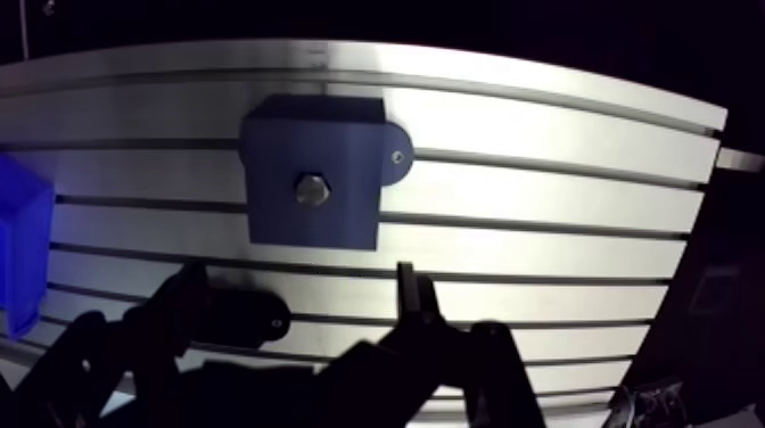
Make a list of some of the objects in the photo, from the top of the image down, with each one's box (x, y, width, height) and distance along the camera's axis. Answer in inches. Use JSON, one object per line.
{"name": "blue block", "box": [241, 120, 144, 130], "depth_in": 8.7}
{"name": "blue plastic bin", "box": [0, 155, 55, 184], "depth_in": 10.5}
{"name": "silver hex bolt", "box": [295, 174, 35, 33], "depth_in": 8.9}

